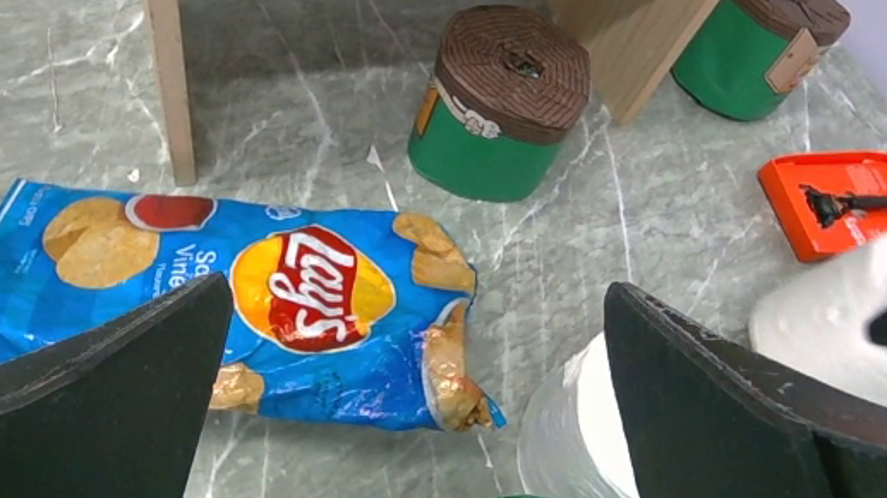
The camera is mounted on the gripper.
Would the white paper towel roll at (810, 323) be right of centre in a horizontally flipped copy of this image?
no
To shove the white paper towel roll toward the middle of the image, which side of it do you press on, left or right?
right
